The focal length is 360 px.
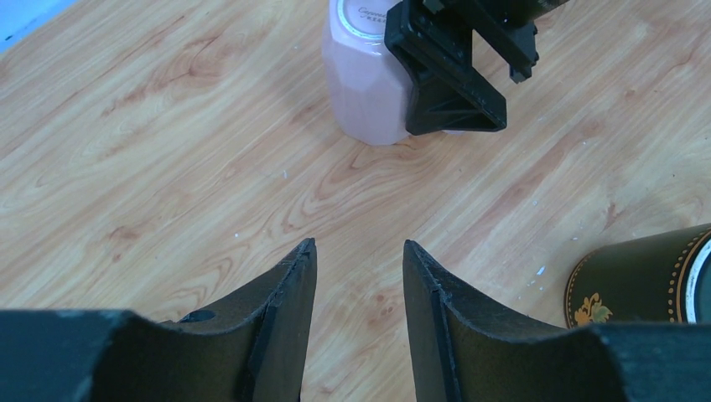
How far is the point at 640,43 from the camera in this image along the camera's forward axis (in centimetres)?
31.9

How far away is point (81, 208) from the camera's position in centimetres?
31.0

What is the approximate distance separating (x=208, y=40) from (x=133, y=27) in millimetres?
80

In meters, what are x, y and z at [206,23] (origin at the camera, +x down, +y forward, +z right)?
(-0.176, 0.350, -0.151)

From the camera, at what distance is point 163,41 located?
348mm

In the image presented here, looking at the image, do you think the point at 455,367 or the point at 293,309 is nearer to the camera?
the point at 455,367

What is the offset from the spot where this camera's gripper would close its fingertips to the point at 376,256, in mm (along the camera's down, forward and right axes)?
(24, 137, 13)

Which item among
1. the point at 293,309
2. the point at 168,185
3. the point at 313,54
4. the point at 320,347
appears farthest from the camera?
the point at 313,54

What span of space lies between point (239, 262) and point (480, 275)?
0.191 m

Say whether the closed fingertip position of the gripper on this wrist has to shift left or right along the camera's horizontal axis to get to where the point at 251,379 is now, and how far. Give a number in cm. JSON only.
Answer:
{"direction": "left", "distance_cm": 1.7}

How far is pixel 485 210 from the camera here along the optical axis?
291 millimetres

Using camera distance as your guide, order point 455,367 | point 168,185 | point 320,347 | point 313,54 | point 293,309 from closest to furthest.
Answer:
point 455,367 < point 293,309 < point 320,347 < point 168,185 < point 313,54

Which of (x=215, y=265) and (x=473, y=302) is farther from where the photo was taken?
(x=215, y=265)

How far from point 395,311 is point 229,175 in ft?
0.586

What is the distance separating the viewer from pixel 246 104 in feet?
1.069

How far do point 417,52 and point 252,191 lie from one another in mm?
186

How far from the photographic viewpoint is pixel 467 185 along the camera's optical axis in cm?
29.7

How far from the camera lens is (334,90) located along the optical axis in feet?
0.837

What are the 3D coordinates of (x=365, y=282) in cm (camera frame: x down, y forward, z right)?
(6.1, 28.2, 0.2)

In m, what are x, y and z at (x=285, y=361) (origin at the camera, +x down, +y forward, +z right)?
(0.037, 0.086, -0.018)

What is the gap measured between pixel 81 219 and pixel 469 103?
32.8 cm

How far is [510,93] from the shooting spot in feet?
1.031

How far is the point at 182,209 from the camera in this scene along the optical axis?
12.00 inches

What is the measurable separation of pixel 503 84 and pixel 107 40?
379 mm

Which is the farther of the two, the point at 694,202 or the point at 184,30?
the point at 184,30

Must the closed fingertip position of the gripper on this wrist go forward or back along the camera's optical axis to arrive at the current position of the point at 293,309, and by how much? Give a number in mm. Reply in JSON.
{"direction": "back", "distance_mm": 56}

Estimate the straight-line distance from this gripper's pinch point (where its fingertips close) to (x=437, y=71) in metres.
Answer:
0.103
